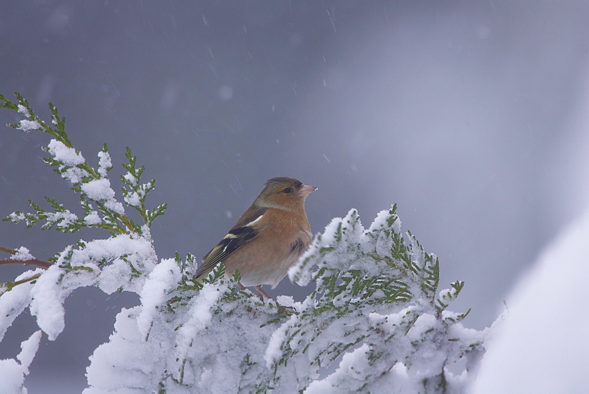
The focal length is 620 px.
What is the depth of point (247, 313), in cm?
27.7
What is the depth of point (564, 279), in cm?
22.9
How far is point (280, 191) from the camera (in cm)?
54.1
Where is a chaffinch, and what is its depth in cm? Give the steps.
Position in the image: (265, 236)
Endpoints: (201, 279), (307, 186)
Size in pixels = sqrt((307 - 201)^2 + (279 - 186)^2) = 141 px
True size ≈ 11.0 cm
Depth = focal length * true size / size in pixels = 620 * 11.0 / 141 = 48.4 cm
